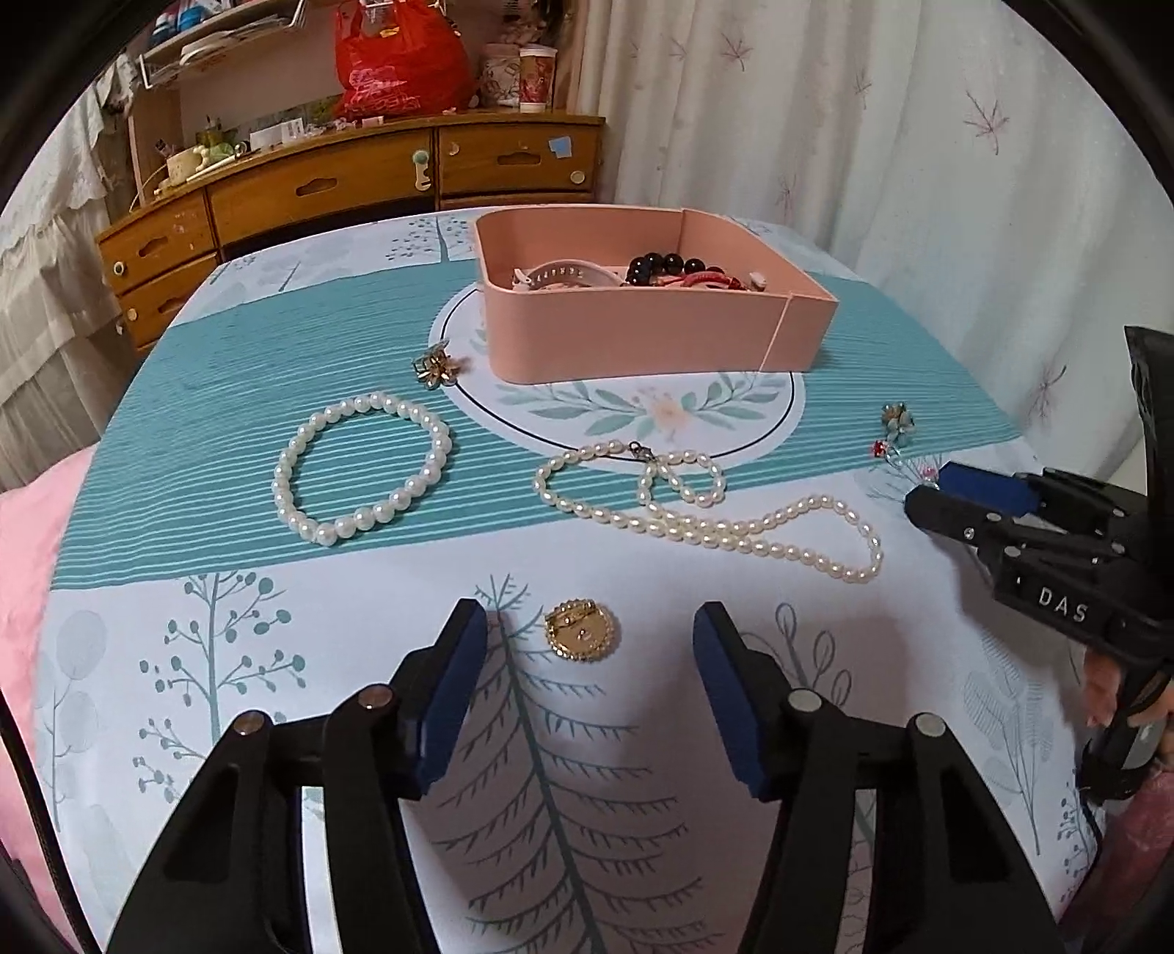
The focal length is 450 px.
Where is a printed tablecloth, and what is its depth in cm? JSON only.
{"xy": [220, 412], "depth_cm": 17.2}
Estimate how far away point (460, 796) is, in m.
0.10
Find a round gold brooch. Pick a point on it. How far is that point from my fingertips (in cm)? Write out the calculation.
Where the fingertips would meet: pixel (582, 616), depth ~ 13.1 cm
Round gold brooch: pixel (580, 631), depth ~ 12.7 cm
Ahead = object depth - fingertip depth = 12.7 - 13.1 = -0.4 cm
Right of the fingertips ~ 0.0 cm
Down from the fingertips ~ 0.3 cm
Straight-line distance = sqrt(ahead**2 + right**2 + down**2) = sqrt((-0.4)**2 + 0.0**2 + 0.3**2) = 0.5 cm
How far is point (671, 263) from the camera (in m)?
0.28
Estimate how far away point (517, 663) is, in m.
0.12
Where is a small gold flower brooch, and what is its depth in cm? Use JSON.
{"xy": [437, 365], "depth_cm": 18.9}
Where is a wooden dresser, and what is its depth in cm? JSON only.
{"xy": [330, 184], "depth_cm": 62.1}
